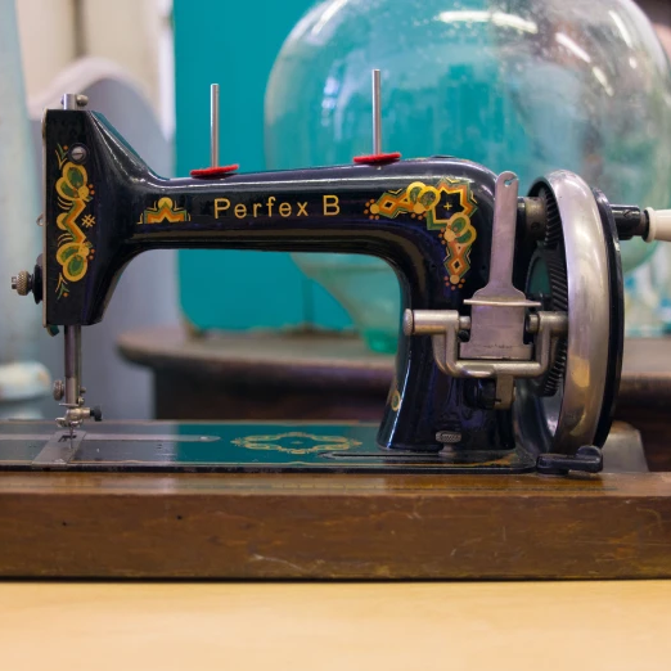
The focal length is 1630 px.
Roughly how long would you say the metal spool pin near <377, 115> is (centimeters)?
Estimated 5.1 cm.
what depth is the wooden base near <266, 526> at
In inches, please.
I'd estimate 34.3 in.
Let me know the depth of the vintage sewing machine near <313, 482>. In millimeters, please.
Roughly 900 mm.
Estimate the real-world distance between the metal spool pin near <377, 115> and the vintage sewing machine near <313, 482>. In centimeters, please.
That's roughly 22.5 cm.
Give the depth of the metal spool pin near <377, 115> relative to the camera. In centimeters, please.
Close to 96.6 cm.
